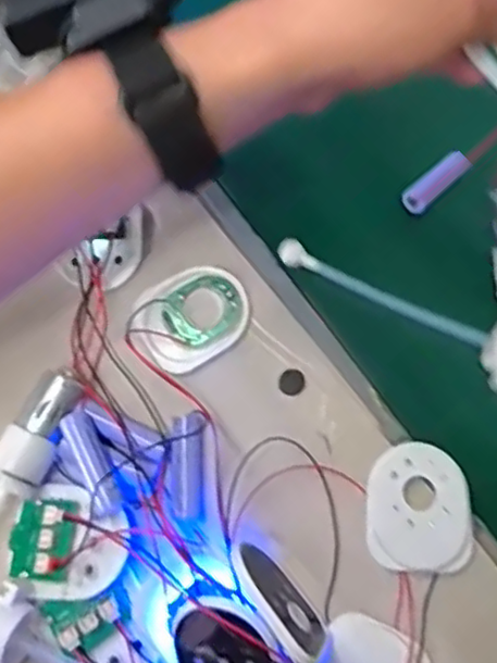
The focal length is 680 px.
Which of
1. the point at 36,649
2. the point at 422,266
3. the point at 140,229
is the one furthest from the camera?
the point at 422,266

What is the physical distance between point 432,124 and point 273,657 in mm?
292

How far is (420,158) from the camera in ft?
1.324

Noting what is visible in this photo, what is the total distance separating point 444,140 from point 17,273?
26.0 cm

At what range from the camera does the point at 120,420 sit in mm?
340

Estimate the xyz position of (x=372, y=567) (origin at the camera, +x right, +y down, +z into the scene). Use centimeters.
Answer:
(5.8, 10.8, 33.0)

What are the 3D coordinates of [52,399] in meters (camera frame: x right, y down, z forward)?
(-0.094, 0.031, 0.336)

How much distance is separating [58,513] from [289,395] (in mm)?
124

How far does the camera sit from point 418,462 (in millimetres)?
336

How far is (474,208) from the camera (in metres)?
0.407

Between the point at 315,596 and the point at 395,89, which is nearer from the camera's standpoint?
the point at 315,596

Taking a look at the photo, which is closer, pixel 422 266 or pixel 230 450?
pixel 230 450

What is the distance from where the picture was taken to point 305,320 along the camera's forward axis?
0.361 metres

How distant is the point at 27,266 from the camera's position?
0.901 ft

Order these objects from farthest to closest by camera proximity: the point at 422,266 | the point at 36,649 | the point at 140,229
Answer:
1. the point at 422,266
2. the point at 140,229
3. the point at 36,649

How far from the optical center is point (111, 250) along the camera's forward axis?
36.1 centimetres

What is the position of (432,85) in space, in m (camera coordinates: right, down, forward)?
(0.107, -0.144, 0.382)

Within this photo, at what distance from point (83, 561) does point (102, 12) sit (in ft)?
0.773

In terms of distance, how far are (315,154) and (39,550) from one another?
0.257 metres

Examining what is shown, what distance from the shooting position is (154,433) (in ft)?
1.116

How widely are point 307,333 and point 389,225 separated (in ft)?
0.351

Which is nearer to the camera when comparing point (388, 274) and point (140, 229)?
point (140, 229)

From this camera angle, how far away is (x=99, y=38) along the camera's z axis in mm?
230
